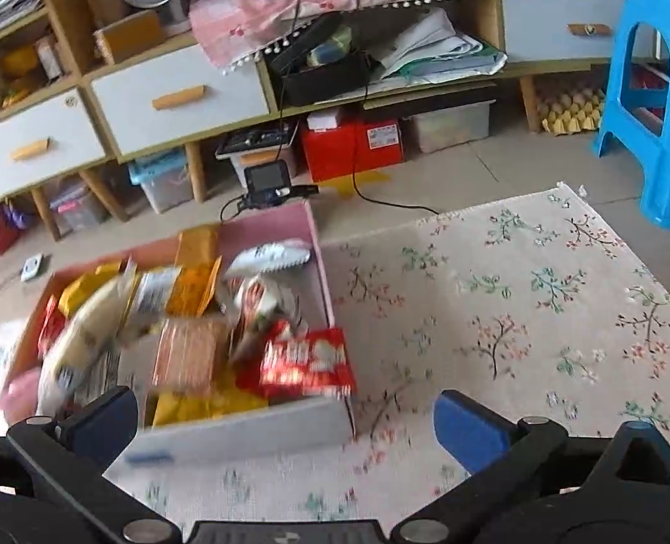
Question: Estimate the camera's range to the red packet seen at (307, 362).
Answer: Approx. 245 millimeters

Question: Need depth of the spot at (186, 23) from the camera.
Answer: Approx. 917 millimeters

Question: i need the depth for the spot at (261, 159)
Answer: Approx. 1069 millimeters

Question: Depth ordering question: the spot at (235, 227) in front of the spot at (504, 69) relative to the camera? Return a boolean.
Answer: True

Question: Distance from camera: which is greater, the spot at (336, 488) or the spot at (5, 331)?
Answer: The spot at (5, 331)

